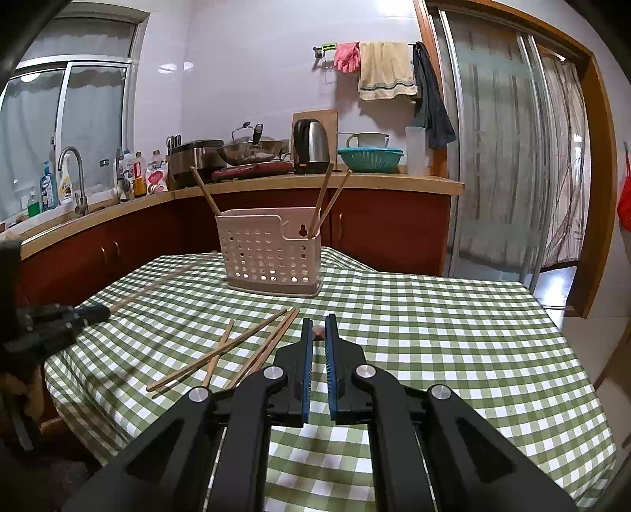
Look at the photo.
Depth estimate for the spot at [297, 102], please.

113.4 centimetres.

Is the camera more than 10 centimetres away from the spot at [182, 350]? Yes or no?

Yes.

The spot at [357, 273] to the spot at [182, 350], how far?

36.0 centimetres.

Give the depth of the spot at [221, 123] relative to the camera.

130.9 centimetres.

Camera distance of the spot at [437, 243]?

68.4 centimetres.

Is the spot at [135, 227] nearer the camera than the spot at [357, 273] is? Yes or no?

No.

quick q: the spot at [342, 177] under 100 centimetres from the cam? Yes or no?

Yes.

distance from the spot at [135, 227] to the spot at [437, 243]?

110.9 centimetres.

